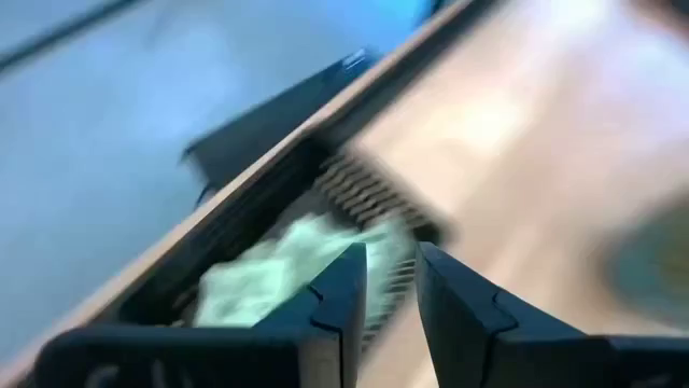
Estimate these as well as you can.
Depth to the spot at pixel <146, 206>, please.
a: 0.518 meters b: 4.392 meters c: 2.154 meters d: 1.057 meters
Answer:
d: 1.057 meters
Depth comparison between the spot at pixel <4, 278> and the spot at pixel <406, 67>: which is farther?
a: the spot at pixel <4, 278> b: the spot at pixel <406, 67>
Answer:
a: the spot at pixel <4, 278>
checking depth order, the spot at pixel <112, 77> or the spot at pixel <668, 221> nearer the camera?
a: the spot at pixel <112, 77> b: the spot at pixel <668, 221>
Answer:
b: the spot at pixel <668, 221>
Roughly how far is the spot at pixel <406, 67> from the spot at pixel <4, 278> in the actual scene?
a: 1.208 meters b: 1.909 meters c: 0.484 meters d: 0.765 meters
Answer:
a: 1.208 meters
